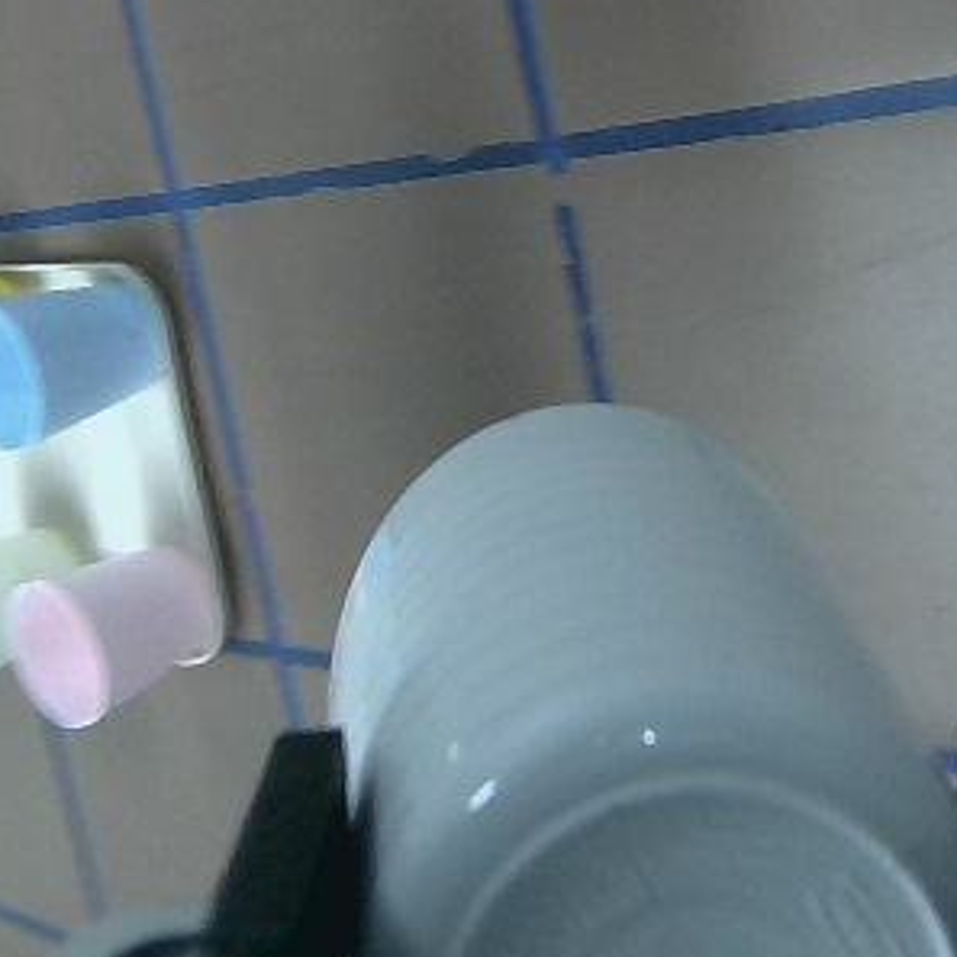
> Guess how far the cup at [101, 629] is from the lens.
Looks like 73.1 centimeters.
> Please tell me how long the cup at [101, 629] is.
10.6 centimeters or so.
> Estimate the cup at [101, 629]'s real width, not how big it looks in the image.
About 6.6 centimeters.
